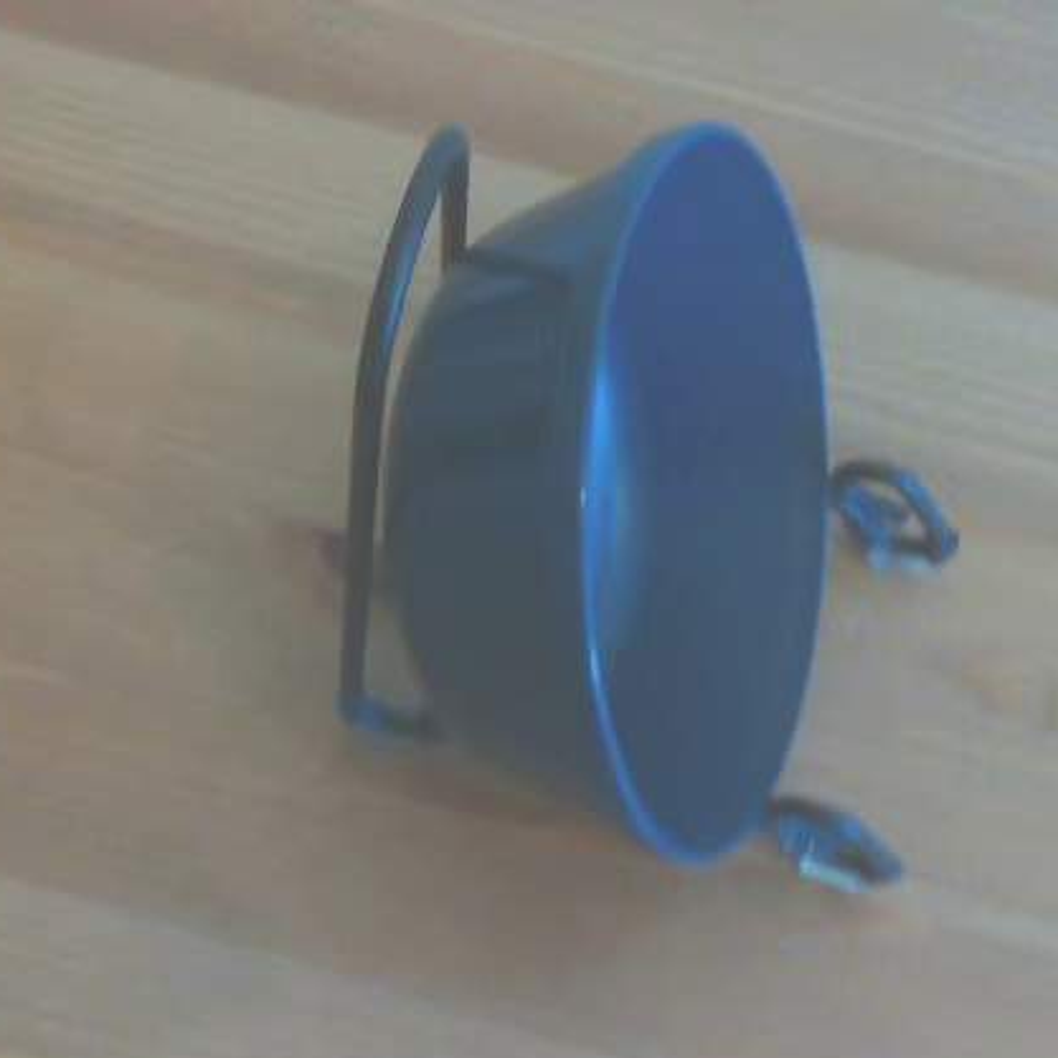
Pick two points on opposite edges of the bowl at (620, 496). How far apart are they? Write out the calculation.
Real size ≈ 12.8 cm
Edge pixels: (599, 813), (709, 122)
Size in pixels = sqrt((709 - 599)^2 + (813 - 122)^2) = 700 px
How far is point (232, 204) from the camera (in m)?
0.38
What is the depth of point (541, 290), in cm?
25.6
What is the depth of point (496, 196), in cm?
38.6
